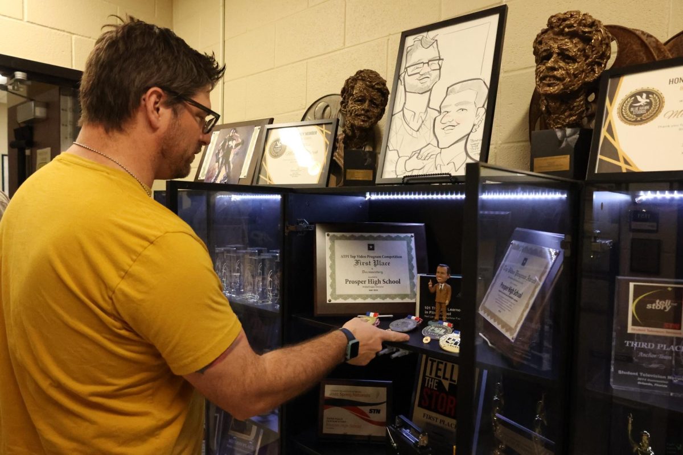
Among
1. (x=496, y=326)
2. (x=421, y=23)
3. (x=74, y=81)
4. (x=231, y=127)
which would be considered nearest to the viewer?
(x=496, y=326)

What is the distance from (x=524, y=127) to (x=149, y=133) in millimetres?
1121

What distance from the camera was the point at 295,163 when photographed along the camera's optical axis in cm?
188

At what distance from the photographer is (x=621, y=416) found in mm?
1107

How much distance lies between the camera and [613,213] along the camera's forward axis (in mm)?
1089

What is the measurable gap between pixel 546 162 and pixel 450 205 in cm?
52

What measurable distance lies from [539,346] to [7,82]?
301 centimetres

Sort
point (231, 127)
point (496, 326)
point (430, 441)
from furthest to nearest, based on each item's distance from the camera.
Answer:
point (231, 127)
point (430, 441)
point (496, 326)

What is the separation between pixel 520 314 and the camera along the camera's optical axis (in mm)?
1007

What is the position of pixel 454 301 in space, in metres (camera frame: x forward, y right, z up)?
(1.40, 0.34, -0.22)

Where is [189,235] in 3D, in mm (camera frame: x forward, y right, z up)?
(948, -311, -16)

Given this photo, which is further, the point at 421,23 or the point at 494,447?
the point at 421,23

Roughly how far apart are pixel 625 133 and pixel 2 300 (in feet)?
4.76

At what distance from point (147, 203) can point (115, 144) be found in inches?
7.0

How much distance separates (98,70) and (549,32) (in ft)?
3.56

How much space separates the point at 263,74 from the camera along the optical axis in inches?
97.6

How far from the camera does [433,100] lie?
1441 millimetres

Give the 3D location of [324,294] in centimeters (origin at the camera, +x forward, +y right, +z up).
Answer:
(158, -6, -23)

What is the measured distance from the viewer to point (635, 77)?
3.47 feet

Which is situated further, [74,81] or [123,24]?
[74,81]

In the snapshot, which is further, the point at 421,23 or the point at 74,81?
the point at 74,81

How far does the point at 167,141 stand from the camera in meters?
1.08

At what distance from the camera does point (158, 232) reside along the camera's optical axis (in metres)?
0.90
